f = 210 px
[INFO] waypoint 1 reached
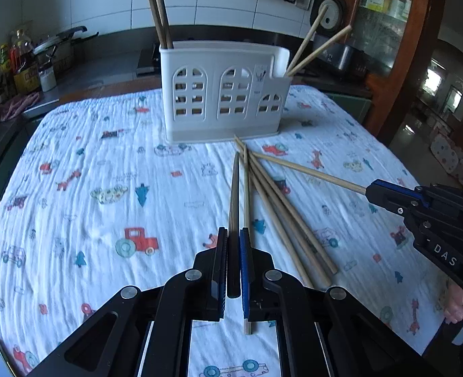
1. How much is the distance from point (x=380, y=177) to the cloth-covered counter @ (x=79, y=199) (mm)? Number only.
472
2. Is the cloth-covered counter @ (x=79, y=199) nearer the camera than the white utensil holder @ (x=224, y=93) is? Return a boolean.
True
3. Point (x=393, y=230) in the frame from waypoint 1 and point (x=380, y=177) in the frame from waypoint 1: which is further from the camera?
point (x=380, y=177) in the frame from waypoint 1
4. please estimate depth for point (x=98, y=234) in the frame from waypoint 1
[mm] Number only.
188
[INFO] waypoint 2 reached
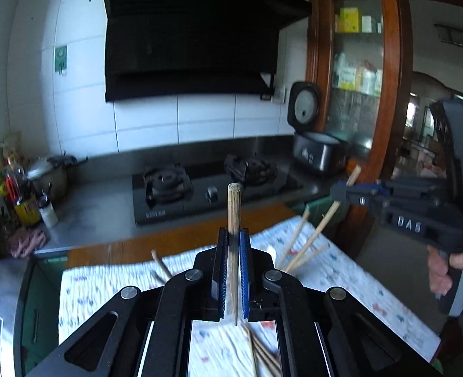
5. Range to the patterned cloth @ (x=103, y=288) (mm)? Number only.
404
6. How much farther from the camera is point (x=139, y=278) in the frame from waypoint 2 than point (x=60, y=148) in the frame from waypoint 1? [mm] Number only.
182
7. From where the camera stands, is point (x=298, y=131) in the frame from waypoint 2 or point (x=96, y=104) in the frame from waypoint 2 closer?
point (x=96, y=104) in the frame from waypoint 2
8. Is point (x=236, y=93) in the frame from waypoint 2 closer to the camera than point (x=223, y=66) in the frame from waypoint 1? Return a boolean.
False
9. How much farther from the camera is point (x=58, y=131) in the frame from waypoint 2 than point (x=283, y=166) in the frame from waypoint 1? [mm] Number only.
453
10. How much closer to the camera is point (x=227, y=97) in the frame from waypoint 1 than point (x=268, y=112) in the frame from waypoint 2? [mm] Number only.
955
